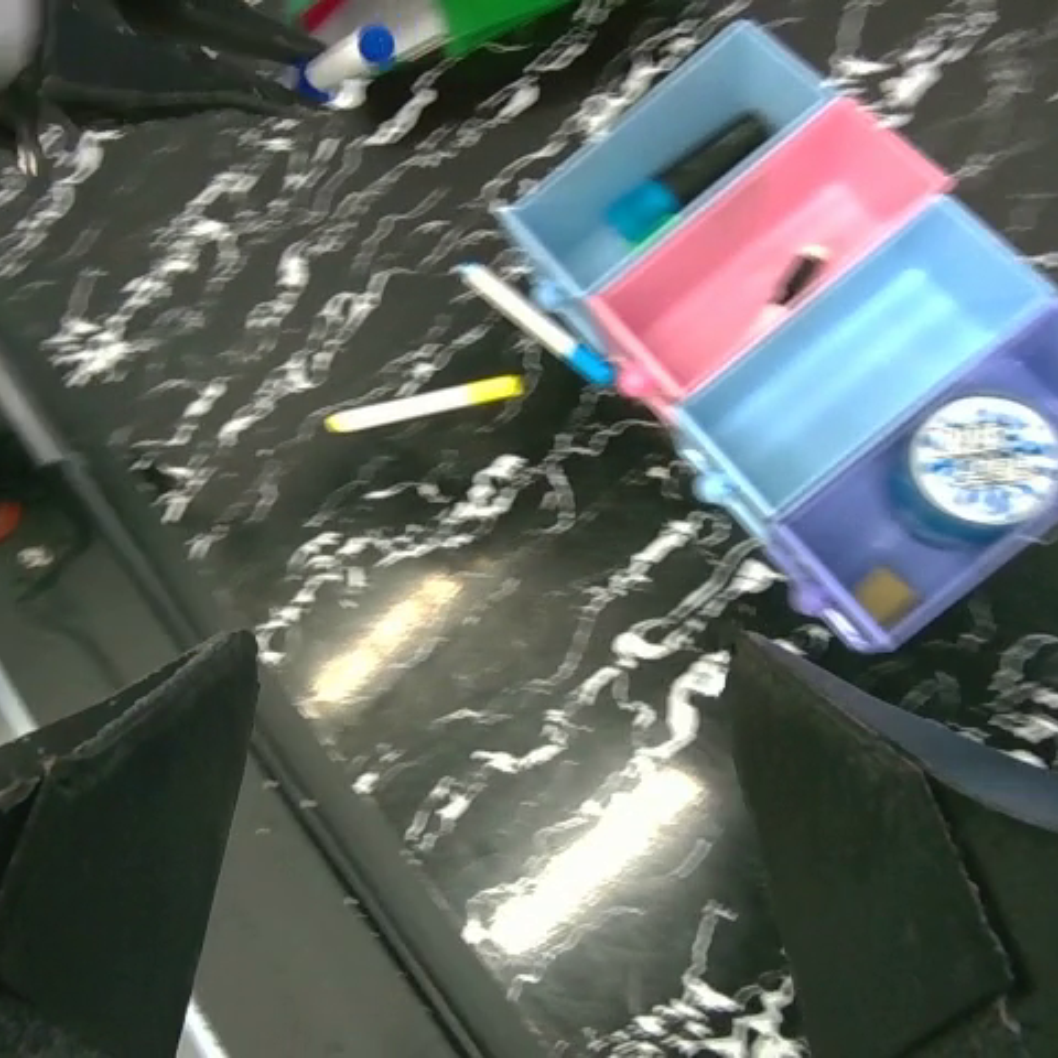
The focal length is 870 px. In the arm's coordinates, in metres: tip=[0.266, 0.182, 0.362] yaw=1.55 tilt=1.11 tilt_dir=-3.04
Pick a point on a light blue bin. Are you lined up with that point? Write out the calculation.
Light blue bin: pixel (942, 292)
Where the gripper would land if lowered vertically: (644, 711)
Gap right in the image ≈ 0.173 m
Gap up in the image ≈ 0.223 m
Image right, in the arm's axes = (cos(yaw), sin(yaw)) = (cos(1.55), sin(1.55)) = (0.021, 1.000)
Image up, in the arm's axes = (-sin(yaw), cos(yaw)) = (-1.000, 0.021)
Move = gap right × image right + gap up × image up = 0.173 × (0.021, 1.000) + 0.223 × (-1.000, 0.021) = (-0.219, 0.178) m
New position = tip + move = (0.266, 0.182) + (-0.219, 0.178) = (0.047, 0.360) m
Distance to move = √((-0.219)² + 0.178²) = 0.282 m
Lined up (within 0.02 m)? 0.282 ≥ 0.02, so no
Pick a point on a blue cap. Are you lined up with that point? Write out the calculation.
Blue cap: pixel (649, 203)
Where the gripper would land if lowered vertically: (644, 711)
Gap right in the image ≈ 0.018 m
Gap up in the image ≈ 0.294 m
Image right, in the arm's axes = (cos(yaw), sin(yaw)) = (cos(1.55), sin(1.55)) = (0.021, 1.000)
Image up, in the arm's axes = (-sin(yaw), cos(yaw)) = (-1.000, 0.021)
Move = gap right × image right + gap up × image up = 0.018 × (0.021, 1.000) + 0.294 × (-1.000, 0.021) = (-0.294, 0.024) m
New position = tip + move = (0.266, 0.182) + (-0.294, 0.024) = (-0.028, 0.206) m
Distance to move = √((-0.294)² + 0.024²) = 0.295 m
Lined up (within 0.02 m)? 0.295 ≥ 0.02, so no
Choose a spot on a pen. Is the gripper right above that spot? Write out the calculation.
Pen: pixel (481, 281)
Where the gripper would land if lowered vertically: (644, 711)
Gap right in the image ≈ -0.090 m
Gap up in the image ≈ 0.269 m
Image right, in the arm's axes = (cos(yaw), sin(yaw)) = (cos(1.55), sin(1.55)) = (0.021, 1.000)
Image up, in the arm's axes = (-sin(yaw), cos(yaw)) = (-1.000, 0.021)
Move = gap right × image right + gap up × image up = -0.090 × (0.021, 1.000) + 0.269 × (-1.000, 0.021) = (-0.271, -0.084) m
New position = tip + move = (0.266, 0.182) + (-0.271, -0.084) = (-0.005, 0.098) m
Distance to move = √((-0.271)² + (-0.084)²) = 0.284 m
Lined up (within 0.02 m)? 0.284 ≥ 0.02, so no
